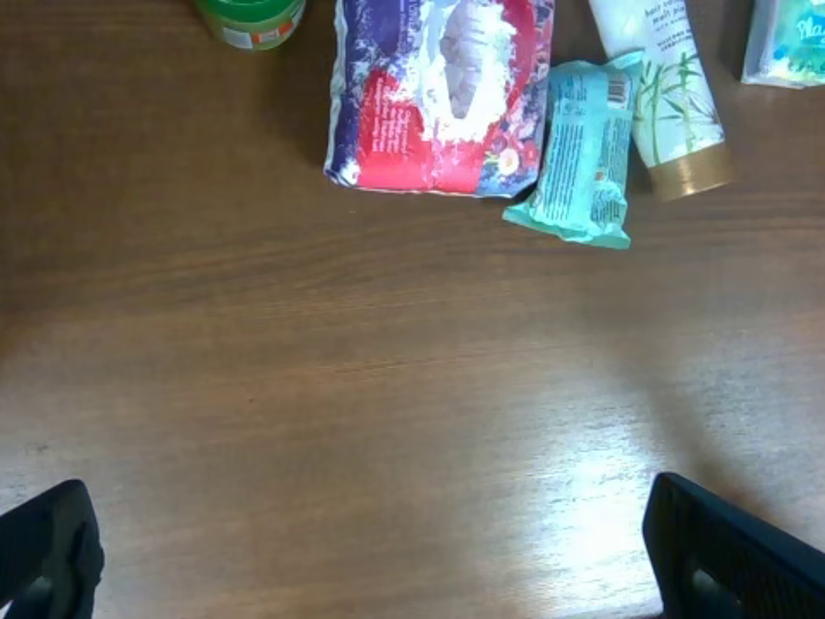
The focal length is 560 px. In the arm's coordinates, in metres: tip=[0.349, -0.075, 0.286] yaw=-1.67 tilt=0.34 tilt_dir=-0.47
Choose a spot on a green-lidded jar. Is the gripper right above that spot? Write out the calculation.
Green-lidded jar: at (253, 24)
Spot straight below the gripper: (319, 300)
Offset right in the picture ~ -0.037 m
Offset up in the picture ~ 0.155 m
Picture right, in the arm's axes = (cos(yaw), sin(yaw)) = (cos(-1.67), sin(-1.67)) = (-0.099, -0.995)
Picture up, in the arm's axes = (-sin(yaw), cos(yaw)) = (0.995, -0.099)
Move = offset right * picture right + offset up * picture up = -0.037 * (-0.099, -0.995) + 0.155 * (0.995, -0.099) = (0.158, 0.021) m
New position = tip + move = (0.349, -0.075) + (0.158, 0.021) = (0.507, -0.054) m
Length of the move = sqrt(0.158**2 + 0.021**2) = 0.159 m
Lined up (within 0.02 m)? 0.159 >= 0.02, so no
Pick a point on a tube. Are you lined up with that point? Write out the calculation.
Tube: at (666, 42)
Spot straight below the gripper: (319, 300)
Offset right in the picture ~ 0.215 m
Offset up in the picture ~ 0.168 m
Picture right, in the arm's axes = (cos(yaw), sin(yaw)) = (cos(-1.67), sin(-1.67)) = (-0.099, -0.995)
Picture up, in the arm's axes = (-sin(yaw), cos(yaw)) = (0.995, -0.099)
Move = offset right * picture right + offset up * picture up = 0.215 * (-0.099, -0.995) + 0.168 * (0.995, -0.099) = (0.146, -0.231) m
New position = tip + move = (0.349, -0.075) + (0.146, -0.231) = (0.495, -0.306) m
Length of the move = sqrt(0.146**2 + (-0.231)**2) = 0.273 m
Lined up (within 0.02 m)? 0.273 >= 0.02, so no
